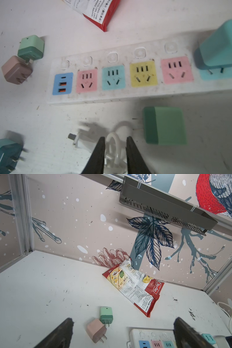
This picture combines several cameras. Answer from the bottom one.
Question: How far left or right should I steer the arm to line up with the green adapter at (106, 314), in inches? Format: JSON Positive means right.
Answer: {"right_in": -2.0}

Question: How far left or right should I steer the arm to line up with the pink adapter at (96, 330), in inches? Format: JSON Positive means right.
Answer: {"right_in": -2.8}

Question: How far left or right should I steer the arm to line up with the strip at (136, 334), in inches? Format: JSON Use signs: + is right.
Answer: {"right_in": 1.8}

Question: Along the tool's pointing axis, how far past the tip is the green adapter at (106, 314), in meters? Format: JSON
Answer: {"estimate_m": 0.173}

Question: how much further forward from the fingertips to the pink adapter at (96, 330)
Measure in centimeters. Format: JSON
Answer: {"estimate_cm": 12.0}

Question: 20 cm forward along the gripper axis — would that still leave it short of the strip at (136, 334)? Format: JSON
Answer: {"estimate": false}

